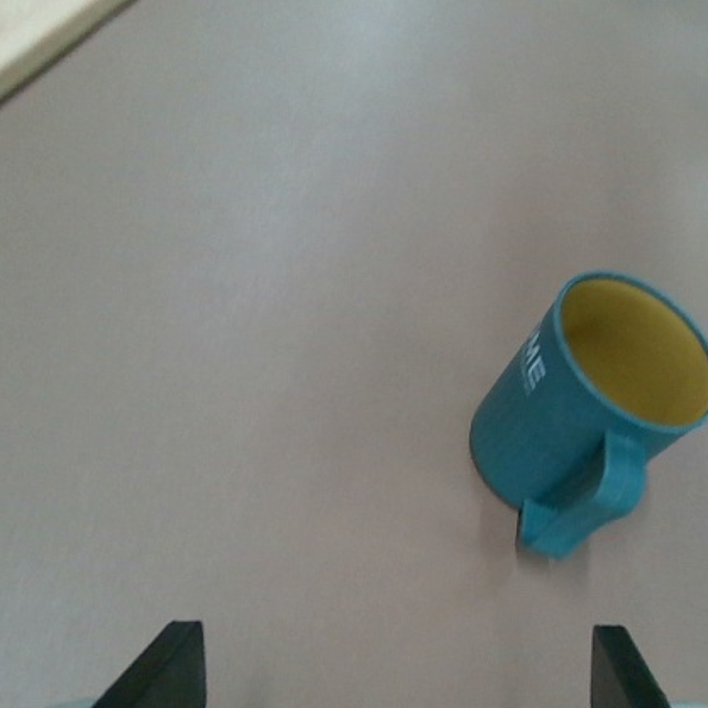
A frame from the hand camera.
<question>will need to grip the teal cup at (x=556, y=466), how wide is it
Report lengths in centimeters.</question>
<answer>7</answer>
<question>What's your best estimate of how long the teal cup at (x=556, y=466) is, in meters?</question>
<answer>0.12</answer>
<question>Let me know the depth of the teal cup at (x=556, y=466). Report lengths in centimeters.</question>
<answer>27</answer>
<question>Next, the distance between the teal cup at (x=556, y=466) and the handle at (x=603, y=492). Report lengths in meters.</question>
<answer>0.03</answer>
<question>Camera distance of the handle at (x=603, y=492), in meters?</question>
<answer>0.24</answer>
